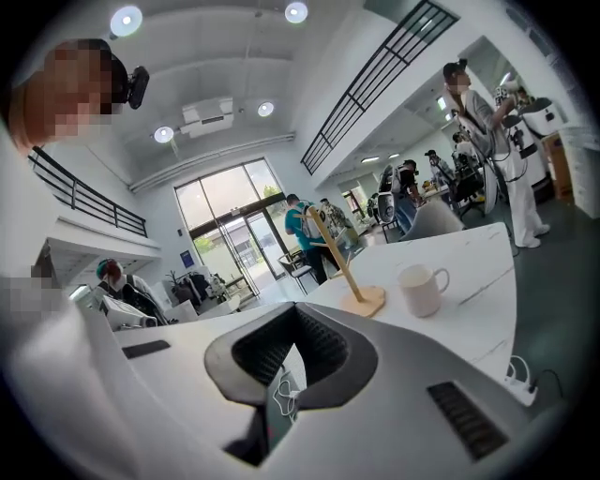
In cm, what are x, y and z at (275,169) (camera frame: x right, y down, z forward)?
(-79.1, -236.7, 480.5)

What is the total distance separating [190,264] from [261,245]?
7.158 feet

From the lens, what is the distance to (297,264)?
161.77 inches

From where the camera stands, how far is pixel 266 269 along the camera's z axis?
4.43 m

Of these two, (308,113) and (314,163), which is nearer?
(308,113)

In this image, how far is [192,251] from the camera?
345.4cm

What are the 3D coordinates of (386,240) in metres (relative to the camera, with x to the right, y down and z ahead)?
(1.857, 0.117, 2.648)

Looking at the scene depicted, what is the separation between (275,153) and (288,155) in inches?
20.96

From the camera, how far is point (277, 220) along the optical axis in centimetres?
477.9

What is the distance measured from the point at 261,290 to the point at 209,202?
321.0 cm

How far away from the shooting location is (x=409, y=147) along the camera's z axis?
366.6 centimetres

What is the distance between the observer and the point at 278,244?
4699 mm

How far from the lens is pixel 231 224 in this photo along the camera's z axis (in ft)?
13.83

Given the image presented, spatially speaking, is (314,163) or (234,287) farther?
(314,163)

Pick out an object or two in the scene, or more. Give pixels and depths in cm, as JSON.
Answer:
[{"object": "cup", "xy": [421, 290], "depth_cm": 21.5}, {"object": "mug tree", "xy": [339, 258], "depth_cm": 39.7}]

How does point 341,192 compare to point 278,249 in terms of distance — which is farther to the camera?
point 341,192

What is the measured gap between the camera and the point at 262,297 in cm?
351.6

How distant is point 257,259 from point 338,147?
4238mm
